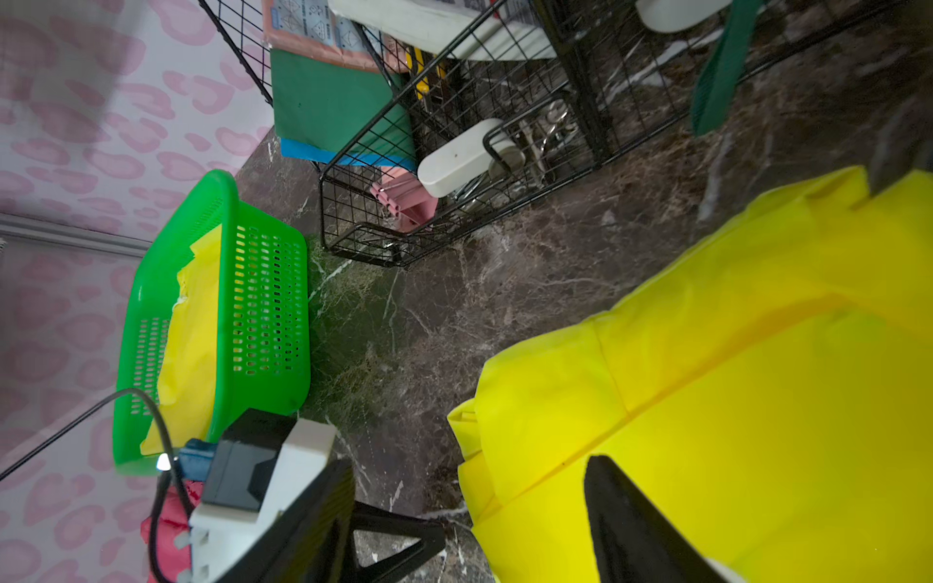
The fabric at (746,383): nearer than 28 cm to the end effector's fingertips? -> Yes.
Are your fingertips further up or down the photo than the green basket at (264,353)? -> Down.
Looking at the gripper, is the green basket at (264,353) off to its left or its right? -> Left.
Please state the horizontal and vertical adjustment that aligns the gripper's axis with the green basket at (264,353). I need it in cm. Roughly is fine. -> Left 19 cm, down 9 cm.
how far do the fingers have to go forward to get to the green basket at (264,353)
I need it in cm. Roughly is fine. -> 18 cm.
